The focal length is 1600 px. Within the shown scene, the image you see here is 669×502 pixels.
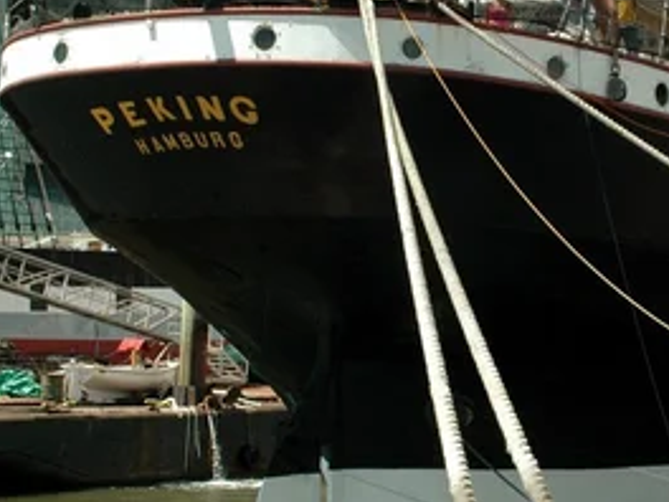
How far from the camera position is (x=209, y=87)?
34.2 ft

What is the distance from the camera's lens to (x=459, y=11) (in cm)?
1048

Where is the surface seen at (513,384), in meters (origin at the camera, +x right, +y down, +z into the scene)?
(1.23, 0.92, 11.02)

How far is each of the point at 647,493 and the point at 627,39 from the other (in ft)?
10.5

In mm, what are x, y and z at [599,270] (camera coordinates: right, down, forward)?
(1818, 132, 10935)

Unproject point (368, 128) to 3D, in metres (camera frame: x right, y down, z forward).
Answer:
(0.22, -0.79, 10.35)

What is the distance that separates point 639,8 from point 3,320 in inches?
819

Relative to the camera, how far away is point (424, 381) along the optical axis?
11.0m

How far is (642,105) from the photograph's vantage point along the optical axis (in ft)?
35.5

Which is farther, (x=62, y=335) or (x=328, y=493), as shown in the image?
(x=62, y=335)

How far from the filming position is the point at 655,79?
35.9 feet

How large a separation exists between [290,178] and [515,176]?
1492 millimetres

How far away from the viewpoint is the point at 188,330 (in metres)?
23.5

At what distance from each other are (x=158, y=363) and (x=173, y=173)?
678 inches

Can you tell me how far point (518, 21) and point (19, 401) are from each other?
13841 millimetres

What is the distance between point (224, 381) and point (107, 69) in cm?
1596

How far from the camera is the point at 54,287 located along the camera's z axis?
30.0 meters

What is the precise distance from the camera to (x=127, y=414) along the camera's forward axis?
71.9 feet

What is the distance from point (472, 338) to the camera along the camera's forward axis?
748 centimetres

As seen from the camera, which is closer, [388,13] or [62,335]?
[388,13]
